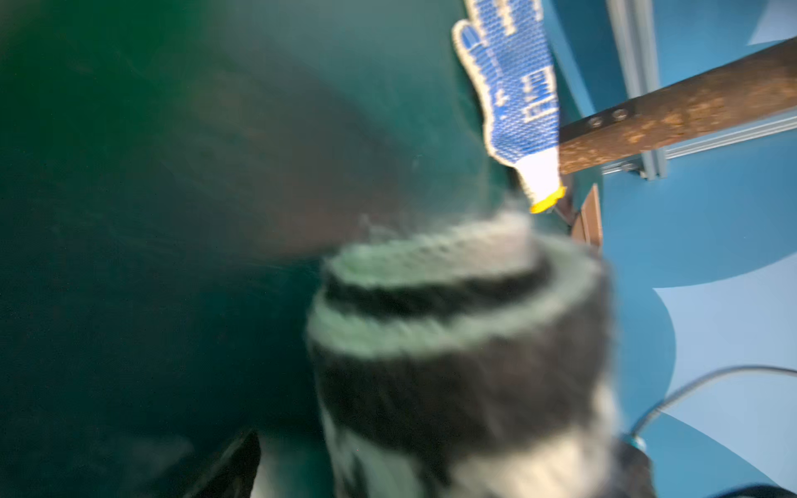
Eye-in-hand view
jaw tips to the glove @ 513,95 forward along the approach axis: 189 millimetres
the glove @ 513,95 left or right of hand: right
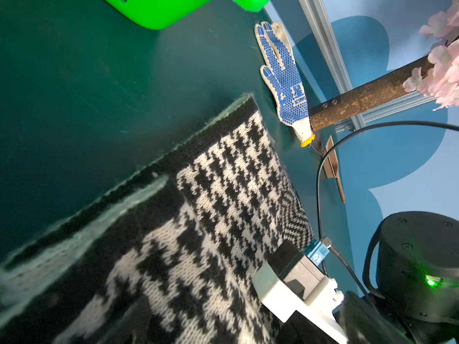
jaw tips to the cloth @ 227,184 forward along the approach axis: 98 millimetres
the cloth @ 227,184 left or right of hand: left
